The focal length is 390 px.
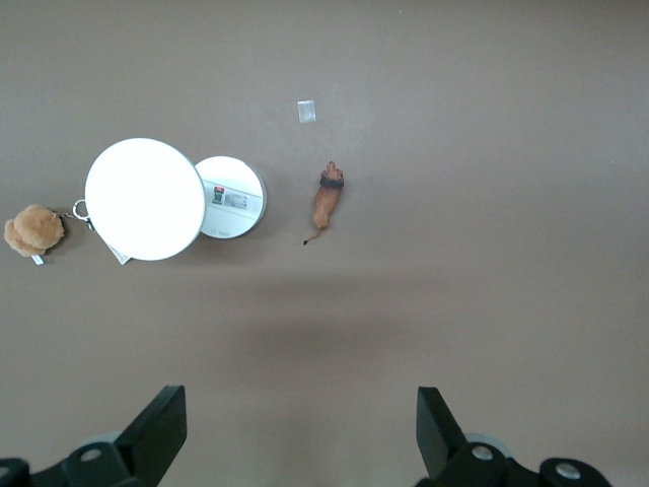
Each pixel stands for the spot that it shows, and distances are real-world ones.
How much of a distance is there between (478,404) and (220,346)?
43.7 cm

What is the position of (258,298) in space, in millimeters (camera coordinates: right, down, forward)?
(-110, 80, 622)

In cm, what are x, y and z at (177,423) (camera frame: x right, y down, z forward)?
(-5.6, 6.5, 14.5)

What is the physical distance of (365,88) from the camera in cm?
57.5

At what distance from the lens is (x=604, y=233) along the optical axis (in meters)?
0.61

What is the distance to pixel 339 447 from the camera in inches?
26.11

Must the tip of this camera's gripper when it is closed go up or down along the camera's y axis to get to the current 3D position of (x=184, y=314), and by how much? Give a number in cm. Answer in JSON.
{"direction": "down", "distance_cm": 4.3}

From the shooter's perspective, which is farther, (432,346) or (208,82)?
(432,346)

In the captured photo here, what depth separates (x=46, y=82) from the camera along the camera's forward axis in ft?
1.87

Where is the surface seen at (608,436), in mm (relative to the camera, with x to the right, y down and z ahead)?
(479, 322, 665)

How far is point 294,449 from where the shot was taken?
2.176 ft

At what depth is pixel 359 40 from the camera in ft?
1.85

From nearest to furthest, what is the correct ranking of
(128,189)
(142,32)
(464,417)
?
1. (128,189)
2. (142,32)
3. (464,417)

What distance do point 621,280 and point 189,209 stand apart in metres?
0.66

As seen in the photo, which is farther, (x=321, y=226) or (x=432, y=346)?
(x=432, y=346)

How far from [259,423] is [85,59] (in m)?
0.62

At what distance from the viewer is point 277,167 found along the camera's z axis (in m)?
0.59

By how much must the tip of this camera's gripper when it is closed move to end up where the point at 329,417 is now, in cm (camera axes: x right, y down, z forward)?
(1.3, 22.1, 49.0)

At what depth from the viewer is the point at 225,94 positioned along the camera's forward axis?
0.57 m

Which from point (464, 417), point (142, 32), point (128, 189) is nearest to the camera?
point (128, 189)

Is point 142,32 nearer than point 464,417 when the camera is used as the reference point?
Yes

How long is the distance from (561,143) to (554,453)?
517 mm

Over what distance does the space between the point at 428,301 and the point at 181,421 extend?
52.5 cm

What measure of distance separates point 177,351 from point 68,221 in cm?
26.3

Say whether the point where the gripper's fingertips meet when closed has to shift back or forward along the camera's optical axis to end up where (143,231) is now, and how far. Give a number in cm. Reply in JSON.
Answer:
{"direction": "forward", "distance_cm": 21.7}

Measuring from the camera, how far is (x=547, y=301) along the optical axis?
62.7cm

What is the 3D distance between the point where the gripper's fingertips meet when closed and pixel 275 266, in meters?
0.46
